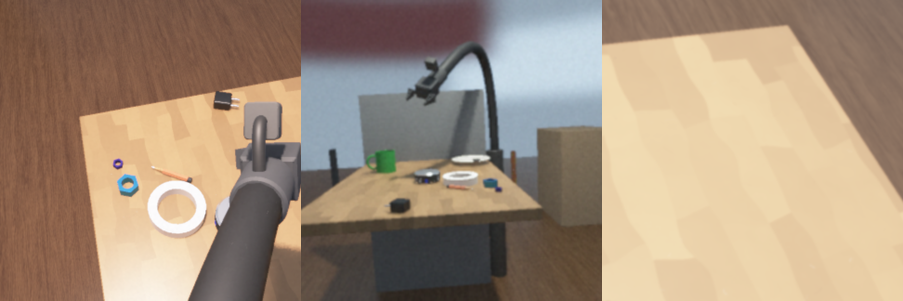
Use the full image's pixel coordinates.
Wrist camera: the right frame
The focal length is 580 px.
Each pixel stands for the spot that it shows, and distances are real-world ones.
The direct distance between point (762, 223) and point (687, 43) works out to 19.9 centimetres.
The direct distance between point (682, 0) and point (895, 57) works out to 66.5 centimetres.
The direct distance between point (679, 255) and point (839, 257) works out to 12.6 centimetres.
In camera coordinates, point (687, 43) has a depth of 54.9 centimetres.
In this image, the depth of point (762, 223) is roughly 45.2 centimetres.
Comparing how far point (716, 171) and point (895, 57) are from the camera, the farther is point (895, 57).
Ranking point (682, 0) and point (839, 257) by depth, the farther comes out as point (682, 0).
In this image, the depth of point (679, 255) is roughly 41.7 centimetres.
